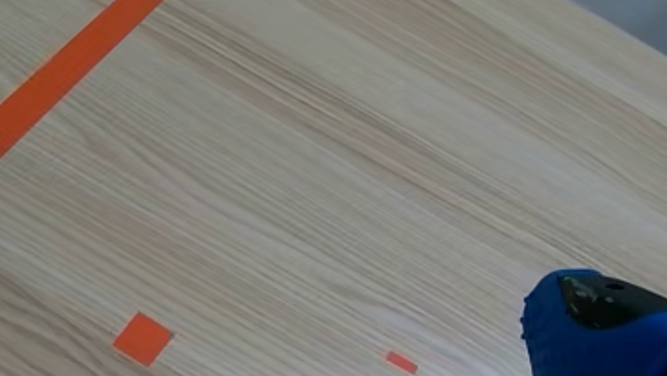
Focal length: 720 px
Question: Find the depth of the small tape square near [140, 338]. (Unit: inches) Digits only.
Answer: 12

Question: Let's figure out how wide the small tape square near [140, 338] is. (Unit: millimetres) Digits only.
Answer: 19

